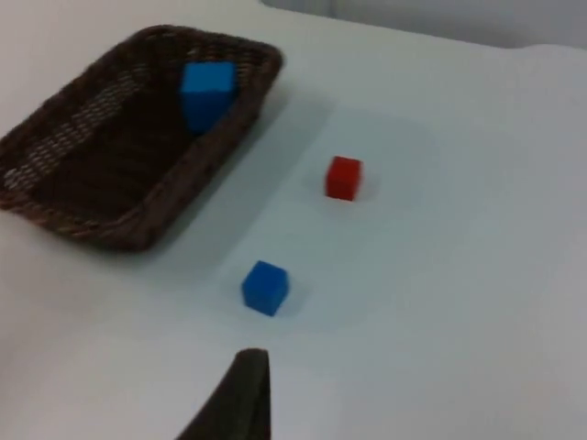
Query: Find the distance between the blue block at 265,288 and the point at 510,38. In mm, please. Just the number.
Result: 520
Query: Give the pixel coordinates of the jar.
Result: Not in frame
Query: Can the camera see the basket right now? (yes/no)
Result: Yes
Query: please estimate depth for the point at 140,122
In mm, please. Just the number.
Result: 636
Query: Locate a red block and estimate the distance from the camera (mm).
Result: 344,176, 541 mm
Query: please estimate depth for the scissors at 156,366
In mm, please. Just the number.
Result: Not visible
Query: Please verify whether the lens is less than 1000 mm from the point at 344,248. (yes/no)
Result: Yes
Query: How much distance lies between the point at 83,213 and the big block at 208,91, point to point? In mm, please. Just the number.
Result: 174
